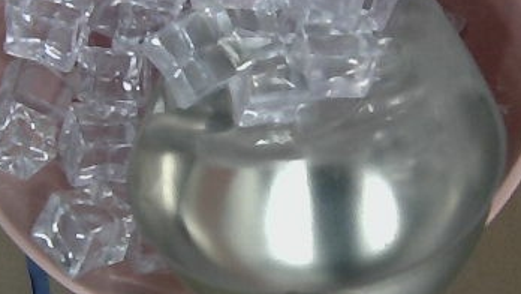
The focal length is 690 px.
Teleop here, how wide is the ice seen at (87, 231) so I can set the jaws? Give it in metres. About 0.033 m, judging by the image.
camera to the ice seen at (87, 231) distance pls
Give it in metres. Depth: 0.233 m.
